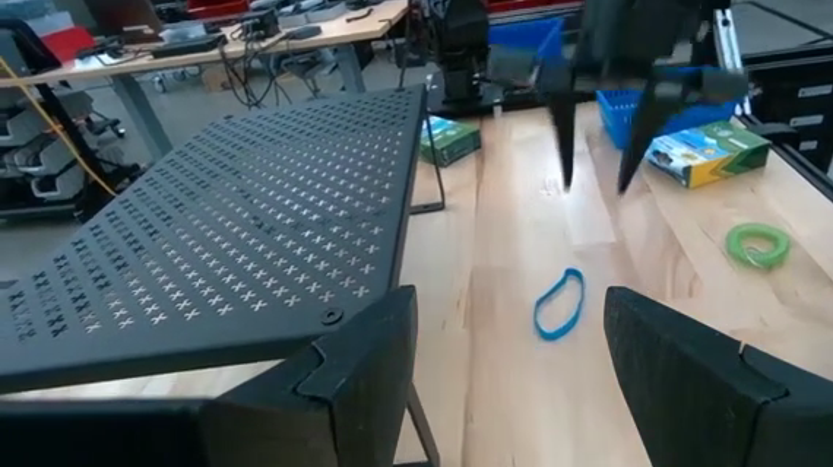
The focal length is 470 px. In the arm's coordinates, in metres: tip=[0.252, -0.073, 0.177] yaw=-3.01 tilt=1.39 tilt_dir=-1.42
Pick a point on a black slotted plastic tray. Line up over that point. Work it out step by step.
Black slotted plastic tray: at (225, 263)
Where the gripper would land: below the picture
Offset right in the picture ≈ -0.147 m
Offset up in the picture ≈ 0.117 m
Picture right, in the arm's axes = (cos(yaw), sin(yaw)) = (cos(-3.01), sin(-3.01)) = (-0.991, -0.131)
Picture up, in the arm's axes = (-sin(yaw), cos(yaw)) = (0.131, -0.991)
Move = offset right · picture right + offset up · picture up = -0.147 · (-0.991, -0.131) + 0.117 · (0.131, -0.991) = (0.161, -0.097) m
New position = tip + move = (0.252, -0.073) + (0.161, -0.097) = (0.413, -0.170) m
Distance to move = √(0.161² + (-0.097)²) = 0.188 m
Lined up already (within 0.02 m)? 0.188 ≥ 0.02, so no
